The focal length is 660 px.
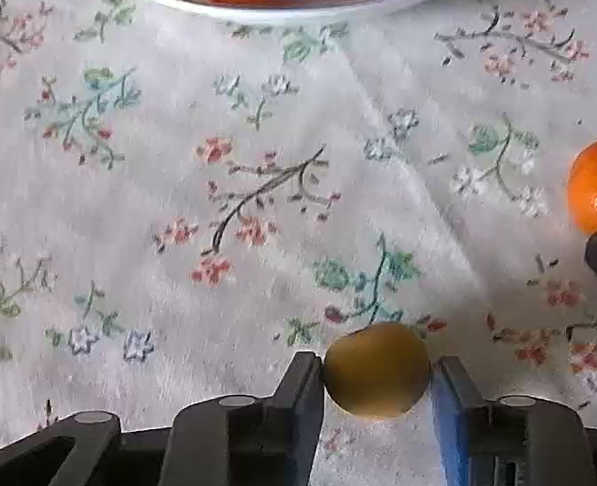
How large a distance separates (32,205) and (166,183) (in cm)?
4.9

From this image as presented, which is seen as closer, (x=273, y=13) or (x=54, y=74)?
(x=273, y=13)

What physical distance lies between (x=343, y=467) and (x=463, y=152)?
0.352ft

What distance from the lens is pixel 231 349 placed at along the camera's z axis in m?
0.184

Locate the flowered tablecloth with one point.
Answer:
(30,171)

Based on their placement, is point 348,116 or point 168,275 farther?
point 348,116

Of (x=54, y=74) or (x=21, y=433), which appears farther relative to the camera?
(x=54, y=74)

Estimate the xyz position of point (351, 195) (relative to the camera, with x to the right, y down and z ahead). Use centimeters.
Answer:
(1.6, -1.5, 20.6)

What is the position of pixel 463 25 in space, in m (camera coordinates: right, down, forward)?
(0.061, -0.083, 0.236)

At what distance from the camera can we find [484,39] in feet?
0.758

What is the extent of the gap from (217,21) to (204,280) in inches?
4.50

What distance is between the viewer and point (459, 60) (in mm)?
228

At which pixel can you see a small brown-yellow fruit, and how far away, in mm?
[377,371], 149 mm

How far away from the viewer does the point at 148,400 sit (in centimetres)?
17.9

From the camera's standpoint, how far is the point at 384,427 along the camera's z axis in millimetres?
168

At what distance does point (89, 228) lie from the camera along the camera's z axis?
20.9cm

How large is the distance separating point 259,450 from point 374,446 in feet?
0.220

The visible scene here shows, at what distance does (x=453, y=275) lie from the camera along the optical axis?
188mm

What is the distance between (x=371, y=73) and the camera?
0.755ft
